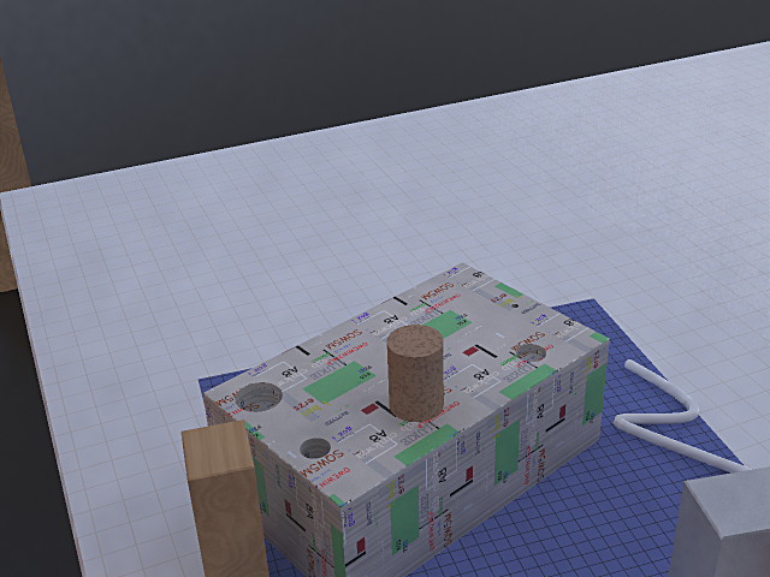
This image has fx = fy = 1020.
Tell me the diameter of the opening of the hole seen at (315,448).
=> 16 mm.
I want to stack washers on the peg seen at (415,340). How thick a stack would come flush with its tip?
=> 42 mm.
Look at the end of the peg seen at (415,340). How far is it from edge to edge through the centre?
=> 29 mm.
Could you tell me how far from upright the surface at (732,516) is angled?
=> 90 deg.
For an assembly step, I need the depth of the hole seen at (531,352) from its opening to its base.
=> 7 mm.
